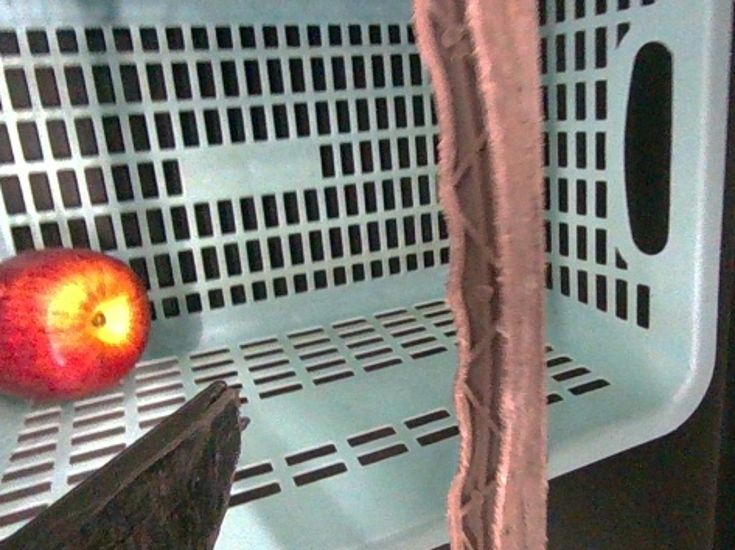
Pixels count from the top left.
1. Are my fingertips within 50 centimetres of the light blue basket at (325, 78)?
yes
2. Horizontally speaking, is the apple right of the tool tip?
no
3. gripper pushed 34 centimetres where it points... still short of the apple?
no
